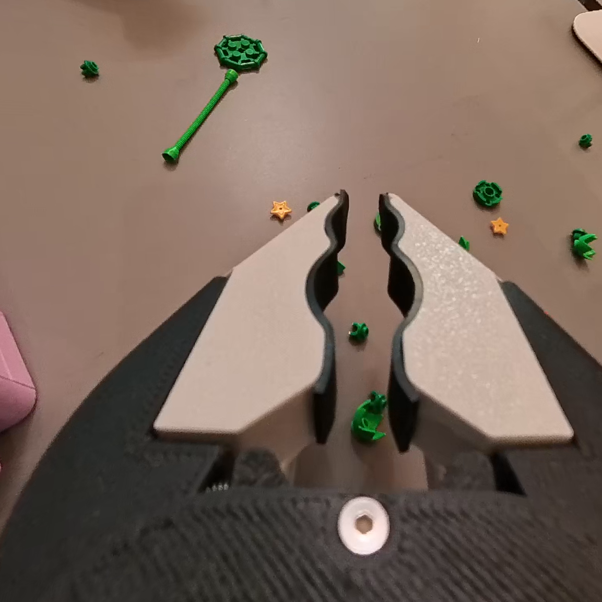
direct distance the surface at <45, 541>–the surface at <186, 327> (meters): 0.036
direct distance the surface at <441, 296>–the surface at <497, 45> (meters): 0.281
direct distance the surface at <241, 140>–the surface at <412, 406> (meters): 0.187
